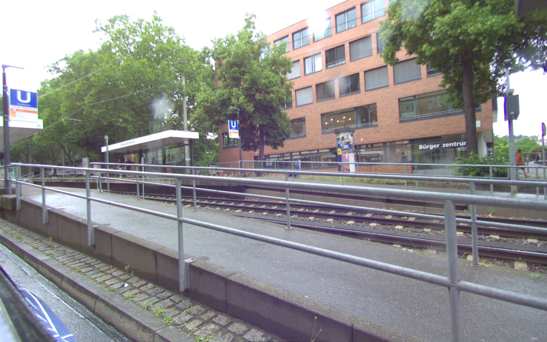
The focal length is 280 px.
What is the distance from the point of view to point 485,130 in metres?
22.2

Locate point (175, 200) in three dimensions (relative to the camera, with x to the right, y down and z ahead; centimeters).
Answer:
(-534, 169, 1620)

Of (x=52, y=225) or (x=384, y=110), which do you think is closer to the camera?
(x=52, y=225)

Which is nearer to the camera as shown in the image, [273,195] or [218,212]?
[218,212]

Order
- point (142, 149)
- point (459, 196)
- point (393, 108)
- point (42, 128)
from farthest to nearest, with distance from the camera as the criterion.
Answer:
point (393, 108) > point (142, 149) > point (42, 128) > point (459, 196)

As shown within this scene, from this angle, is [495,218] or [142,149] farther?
[142,149]

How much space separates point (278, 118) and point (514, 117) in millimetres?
15734

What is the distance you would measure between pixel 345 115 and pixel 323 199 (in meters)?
22.1

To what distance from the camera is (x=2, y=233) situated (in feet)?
21.9

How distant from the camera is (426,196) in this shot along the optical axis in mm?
9485

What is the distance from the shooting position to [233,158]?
3937 centimetres

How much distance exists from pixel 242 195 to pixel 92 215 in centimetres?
1000

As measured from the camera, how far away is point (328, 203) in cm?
1167

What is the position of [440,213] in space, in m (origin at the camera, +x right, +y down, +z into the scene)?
(5.46, 1.36, 9.09)

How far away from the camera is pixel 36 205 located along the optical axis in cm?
635

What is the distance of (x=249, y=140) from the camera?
2459cm

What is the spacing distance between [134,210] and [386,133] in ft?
82.6

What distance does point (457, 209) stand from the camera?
8.95 meters

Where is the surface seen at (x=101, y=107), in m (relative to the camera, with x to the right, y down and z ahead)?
(-15.57, -5.65, 26.35)

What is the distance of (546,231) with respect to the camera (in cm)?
585

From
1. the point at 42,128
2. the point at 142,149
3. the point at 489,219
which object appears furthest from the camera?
the point at 142,149

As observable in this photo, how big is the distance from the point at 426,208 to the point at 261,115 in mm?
15291

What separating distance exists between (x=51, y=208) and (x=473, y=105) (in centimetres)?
1760
